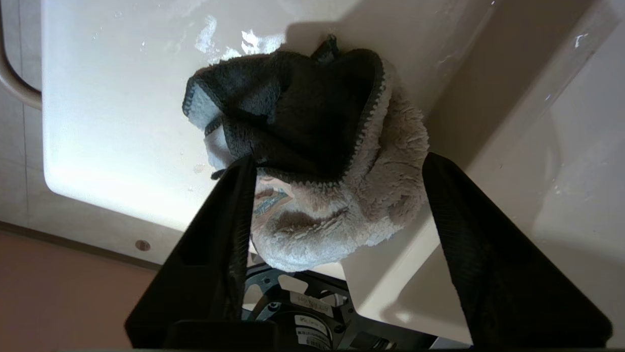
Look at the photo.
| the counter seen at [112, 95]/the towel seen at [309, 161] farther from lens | The counter |
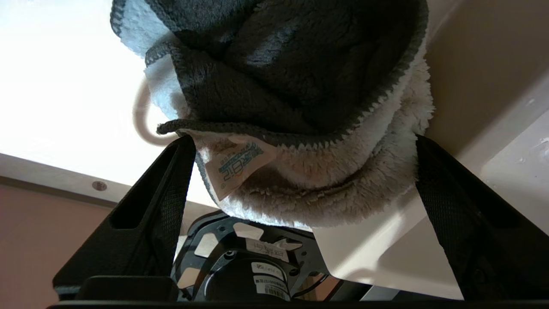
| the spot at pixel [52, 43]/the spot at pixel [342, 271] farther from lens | The spot at pixel [342, 271] |
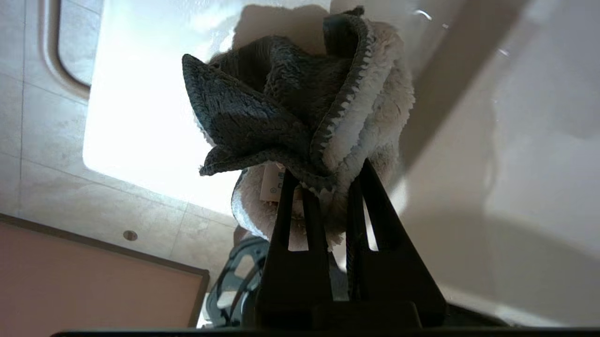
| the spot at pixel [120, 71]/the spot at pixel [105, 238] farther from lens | The spot at pixel [105, 238] |
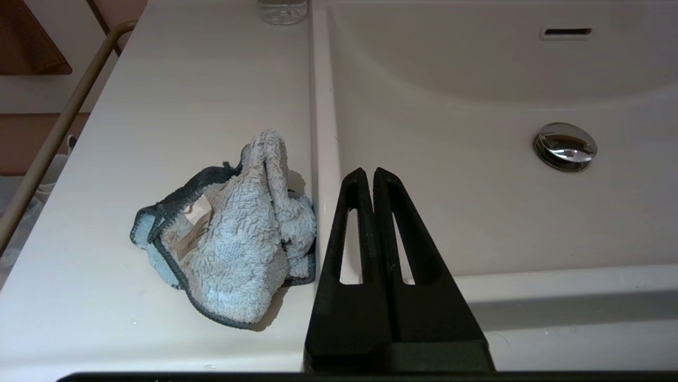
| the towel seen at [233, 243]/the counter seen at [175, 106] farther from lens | The counter |
